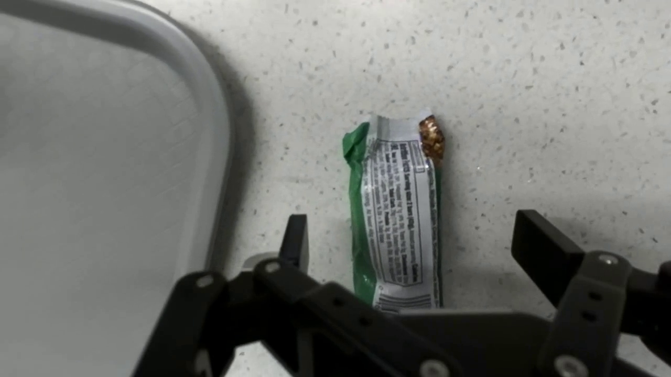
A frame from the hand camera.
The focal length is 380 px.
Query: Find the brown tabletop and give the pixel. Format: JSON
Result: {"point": null}
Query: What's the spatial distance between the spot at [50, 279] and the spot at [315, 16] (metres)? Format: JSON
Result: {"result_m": 0.200}
